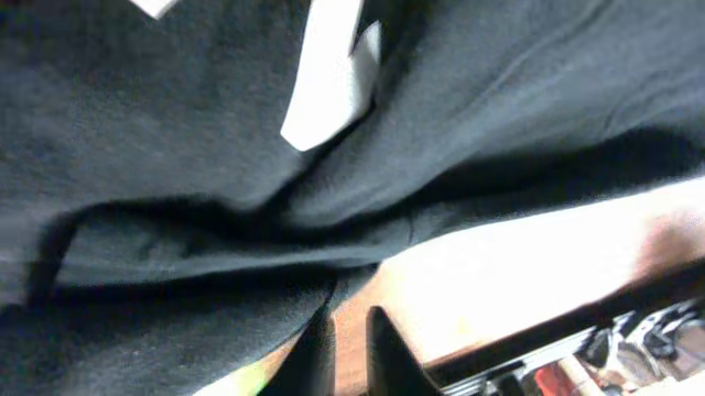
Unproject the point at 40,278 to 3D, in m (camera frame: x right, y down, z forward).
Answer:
(-0.132, 0.034, 0.149)

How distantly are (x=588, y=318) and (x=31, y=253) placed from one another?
0.474m

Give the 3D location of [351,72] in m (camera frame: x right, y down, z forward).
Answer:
(0.000, -0.045, 0.127)

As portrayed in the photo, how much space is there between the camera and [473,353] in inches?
14.39

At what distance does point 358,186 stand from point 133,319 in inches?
4.78

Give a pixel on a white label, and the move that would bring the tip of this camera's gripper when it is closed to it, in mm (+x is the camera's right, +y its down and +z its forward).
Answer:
(329, 76), offset (-7, -77, 30)

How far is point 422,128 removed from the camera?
0.470ft

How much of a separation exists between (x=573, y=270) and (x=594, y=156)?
13.7 centimetres

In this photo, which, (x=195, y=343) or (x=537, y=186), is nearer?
(x=195, y=343)

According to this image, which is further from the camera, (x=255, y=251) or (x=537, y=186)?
(x=537, y=186)

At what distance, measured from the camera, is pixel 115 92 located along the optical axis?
0.109m

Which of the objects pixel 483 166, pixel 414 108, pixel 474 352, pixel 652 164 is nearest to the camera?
pixel 414 108

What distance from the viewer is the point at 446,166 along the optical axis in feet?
0.574

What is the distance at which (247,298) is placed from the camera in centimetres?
18.4

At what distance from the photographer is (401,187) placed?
17.0 centimetres

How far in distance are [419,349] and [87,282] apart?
25.5 cm

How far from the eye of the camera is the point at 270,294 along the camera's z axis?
0.618 feet

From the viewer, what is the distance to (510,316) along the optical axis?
32.9 centimetres
